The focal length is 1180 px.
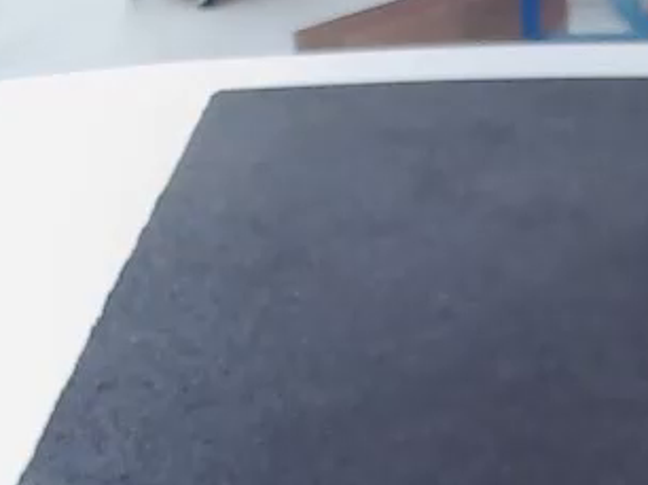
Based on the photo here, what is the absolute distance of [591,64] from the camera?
3.257ft

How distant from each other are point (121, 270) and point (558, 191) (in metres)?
0.273

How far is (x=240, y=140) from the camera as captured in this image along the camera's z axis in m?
0.858

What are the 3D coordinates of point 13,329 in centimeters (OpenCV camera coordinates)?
(-17.1, 4.6, 62.1)

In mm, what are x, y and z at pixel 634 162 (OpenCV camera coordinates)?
(207, -55, 763)

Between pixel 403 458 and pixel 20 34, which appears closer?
pixel 403 458

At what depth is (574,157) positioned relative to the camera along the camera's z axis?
2.549ft

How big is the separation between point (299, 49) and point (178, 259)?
2.325 metres

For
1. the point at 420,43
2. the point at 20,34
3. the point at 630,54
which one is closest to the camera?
the point at 630,54

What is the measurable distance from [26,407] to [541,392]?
0.796ft

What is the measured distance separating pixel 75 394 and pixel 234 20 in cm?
439.4

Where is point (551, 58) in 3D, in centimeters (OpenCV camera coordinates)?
(20.2, -16.6, 102.1)

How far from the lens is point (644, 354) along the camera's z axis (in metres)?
0.529

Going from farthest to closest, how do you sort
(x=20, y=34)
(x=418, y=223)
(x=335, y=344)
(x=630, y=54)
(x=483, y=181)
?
(x=20, y=34), (x=630, y=54), (x=483, y=181), (x=418, y=223), (x=335, y=344)

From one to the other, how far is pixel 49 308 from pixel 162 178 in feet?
0.615

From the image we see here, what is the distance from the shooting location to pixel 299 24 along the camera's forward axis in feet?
15.208

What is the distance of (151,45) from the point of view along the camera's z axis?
4.516 m

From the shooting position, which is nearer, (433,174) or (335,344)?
(335,344)

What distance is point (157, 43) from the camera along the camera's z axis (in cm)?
455.4

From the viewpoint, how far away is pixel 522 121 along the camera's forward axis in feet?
2.794

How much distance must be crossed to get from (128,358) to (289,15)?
14.256 ft

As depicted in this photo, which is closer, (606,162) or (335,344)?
(335,344)

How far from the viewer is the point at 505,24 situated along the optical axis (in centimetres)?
338.6
